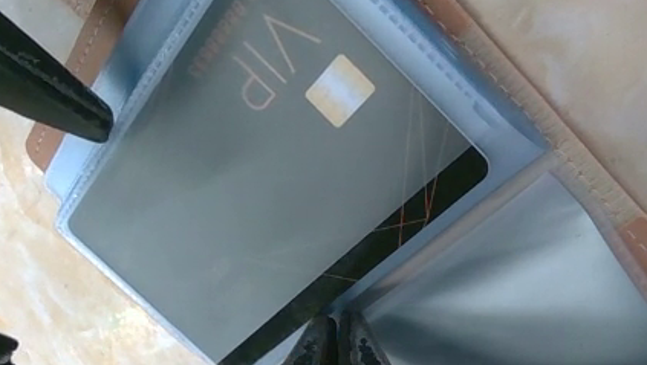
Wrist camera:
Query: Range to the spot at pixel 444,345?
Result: 13.2cm.
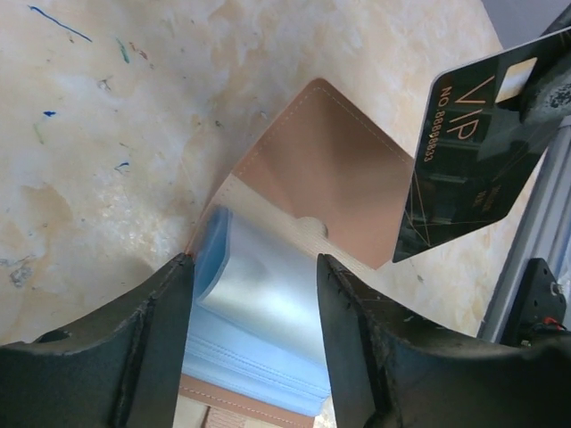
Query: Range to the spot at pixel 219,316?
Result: 16.2cm.
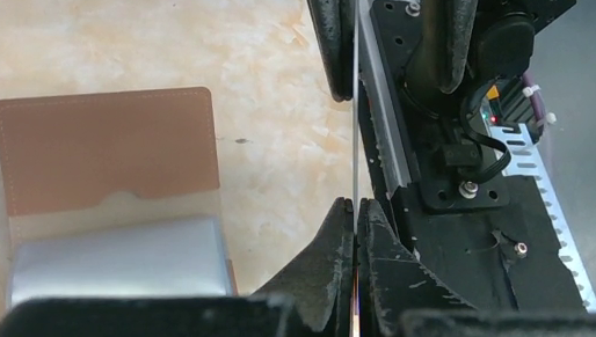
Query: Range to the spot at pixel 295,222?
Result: 31.2cm.
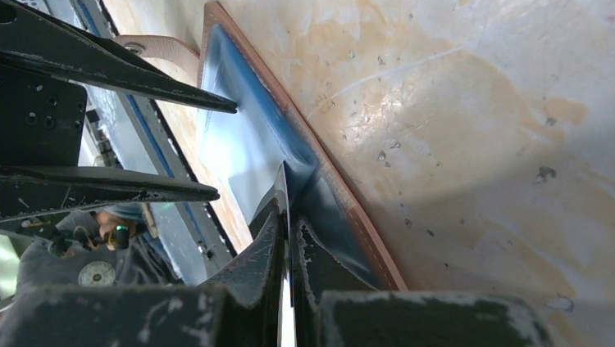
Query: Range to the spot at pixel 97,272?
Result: 104.9cm.
